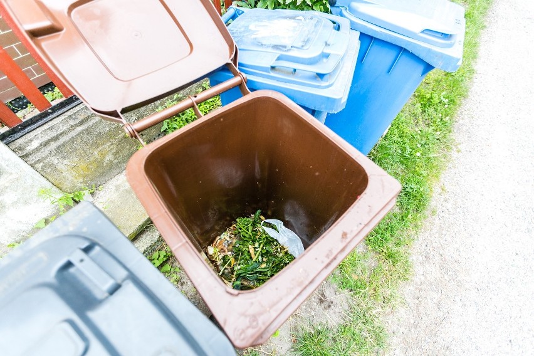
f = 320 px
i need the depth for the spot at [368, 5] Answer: about 42.6 in
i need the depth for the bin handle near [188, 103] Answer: about 35.0 in
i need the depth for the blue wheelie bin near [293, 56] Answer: about 36.6 in
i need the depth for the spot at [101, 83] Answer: about 33.2 in
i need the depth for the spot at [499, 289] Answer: about 54.1 in
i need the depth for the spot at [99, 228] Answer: about 24.5 in
